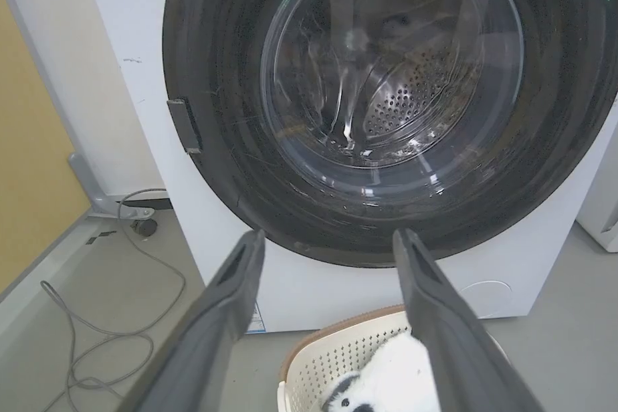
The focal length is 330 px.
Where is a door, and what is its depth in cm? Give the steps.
Pixel: (232, 154)
Endpoints: (175, 127), (606, 127)
Size in the image = 606 - 175 = 431 px
Real size ≈ 49.2 cm
Distance = focal length · real size / size in the image = 330 · 49.2 / 431 = 37.7 cm
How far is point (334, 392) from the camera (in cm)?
50.9
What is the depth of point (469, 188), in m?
0.444
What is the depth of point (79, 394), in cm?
61.0
